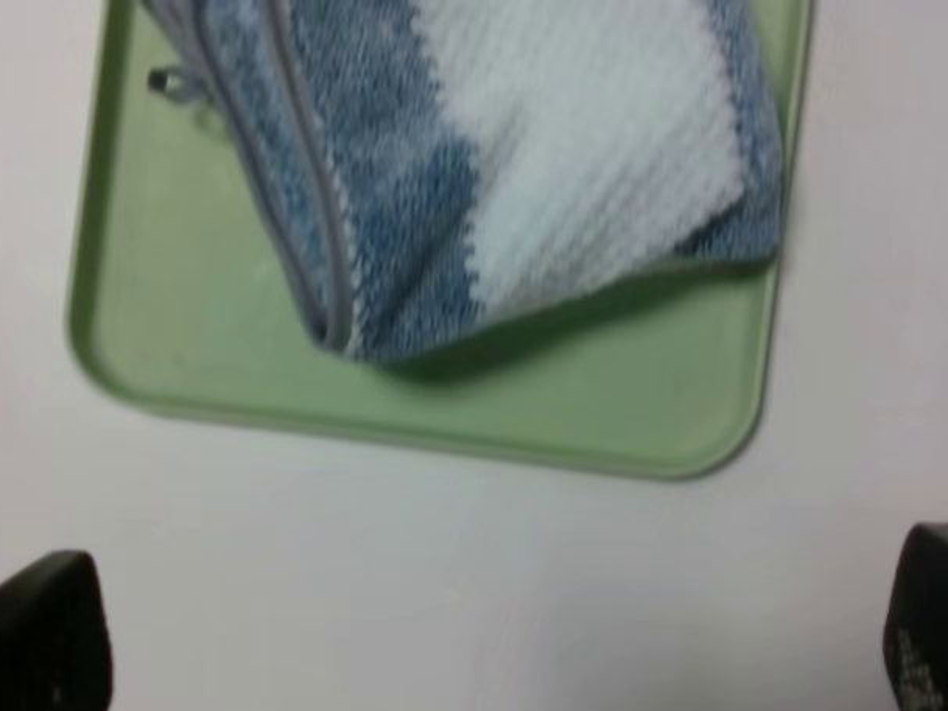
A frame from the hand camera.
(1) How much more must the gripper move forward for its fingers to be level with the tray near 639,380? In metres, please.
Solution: 0.236 m
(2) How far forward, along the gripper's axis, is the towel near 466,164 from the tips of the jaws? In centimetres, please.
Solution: 20.3 cm
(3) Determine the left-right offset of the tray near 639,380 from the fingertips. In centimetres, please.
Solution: 6.8 cm right
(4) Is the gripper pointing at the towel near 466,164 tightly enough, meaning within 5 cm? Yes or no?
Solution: yes
